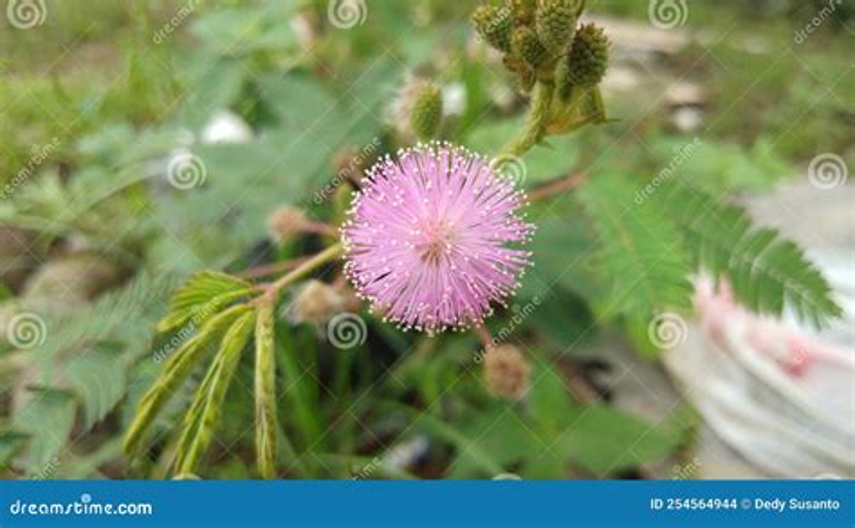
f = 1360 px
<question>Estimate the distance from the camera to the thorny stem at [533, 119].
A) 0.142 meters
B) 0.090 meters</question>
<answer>A)</answer>
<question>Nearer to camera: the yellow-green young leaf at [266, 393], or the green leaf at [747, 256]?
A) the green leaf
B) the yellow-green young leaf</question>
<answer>B)</answer>
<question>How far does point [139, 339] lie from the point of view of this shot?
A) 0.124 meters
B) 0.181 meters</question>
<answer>B)</answer>
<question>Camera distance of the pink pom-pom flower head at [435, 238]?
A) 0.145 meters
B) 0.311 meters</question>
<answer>A)</answer>
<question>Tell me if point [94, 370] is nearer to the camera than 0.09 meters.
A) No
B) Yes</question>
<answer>A)</answer>
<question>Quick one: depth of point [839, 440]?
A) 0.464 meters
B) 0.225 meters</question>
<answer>B)</answer>
